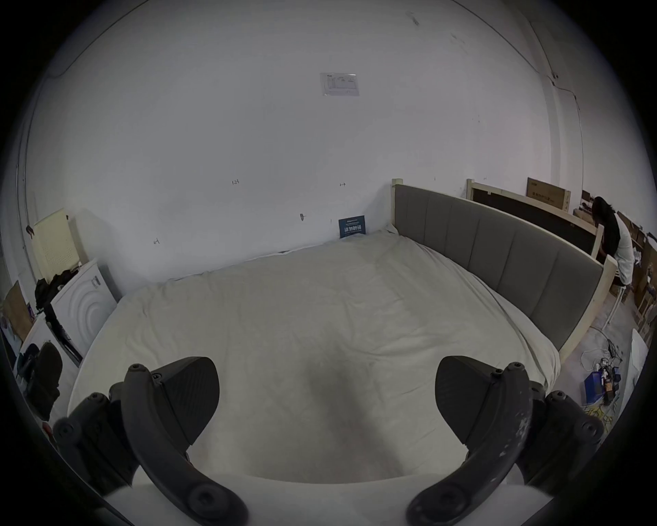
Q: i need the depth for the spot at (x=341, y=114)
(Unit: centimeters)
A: around 90.2 cm
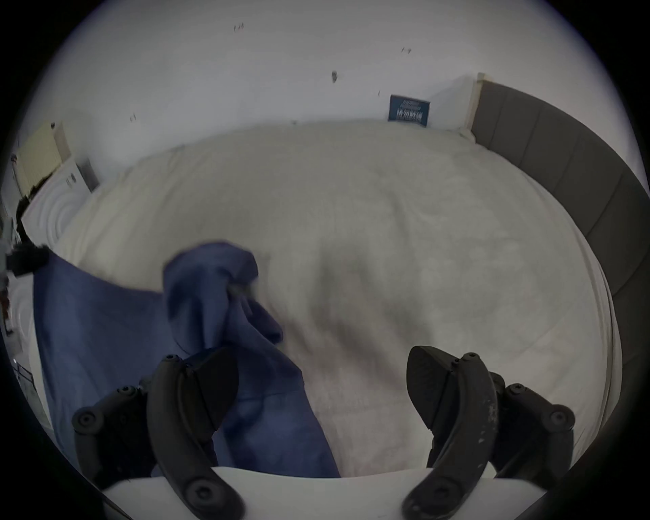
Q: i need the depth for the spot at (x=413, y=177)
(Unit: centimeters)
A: around 27.3 cm
